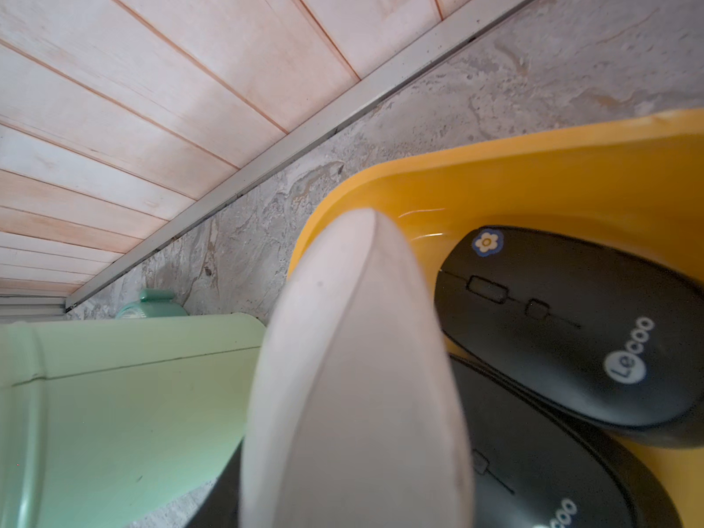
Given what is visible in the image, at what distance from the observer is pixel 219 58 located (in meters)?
0.18

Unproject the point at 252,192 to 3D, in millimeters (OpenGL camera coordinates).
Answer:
(-90, 60, -257)

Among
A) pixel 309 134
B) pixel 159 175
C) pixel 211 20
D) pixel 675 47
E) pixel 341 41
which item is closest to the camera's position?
pixel 675 47

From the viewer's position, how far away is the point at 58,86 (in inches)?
6.66

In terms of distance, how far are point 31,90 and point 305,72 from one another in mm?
177

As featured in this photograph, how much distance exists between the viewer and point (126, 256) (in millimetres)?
394

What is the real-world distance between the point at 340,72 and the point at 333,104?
0.83 inches

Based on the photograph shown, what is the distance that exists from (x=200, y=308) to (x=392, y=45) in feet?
0.86

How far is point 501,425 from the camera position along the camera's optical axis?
0.12 metres

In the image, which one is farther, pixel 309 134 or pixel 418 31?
pixel 309 134

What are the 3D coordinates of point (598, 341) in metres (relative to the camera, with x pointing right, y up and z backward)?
(0.082, -0.024, -0.108)

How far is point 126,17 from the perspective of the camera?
0.14 metres

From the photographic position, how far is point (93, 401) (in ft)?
0.37

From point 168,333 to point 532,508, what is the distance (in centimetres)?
18.0

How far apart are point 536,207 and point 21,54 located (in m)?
0.28

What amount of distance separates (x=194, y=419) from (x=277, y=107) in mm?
208

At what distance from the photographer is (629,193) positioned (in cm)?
10.4

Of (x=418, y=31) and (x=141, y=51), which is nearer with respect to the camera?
(x=141, y=51)

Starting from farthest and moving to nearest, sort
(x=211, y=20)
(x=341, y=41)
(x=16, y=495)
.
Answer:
(x=341, y=41) → (x=211, y=20) → (x=16, y=495)

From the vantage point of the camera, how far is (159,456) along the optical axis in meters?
0.13

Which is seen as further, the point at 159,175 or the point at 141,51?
the point at 159,175

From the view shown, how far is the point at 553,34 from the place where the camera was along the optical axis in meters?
0.15

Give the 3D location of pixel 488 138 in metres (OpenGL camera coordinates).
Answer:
(0.070, 0.061, -0.160)
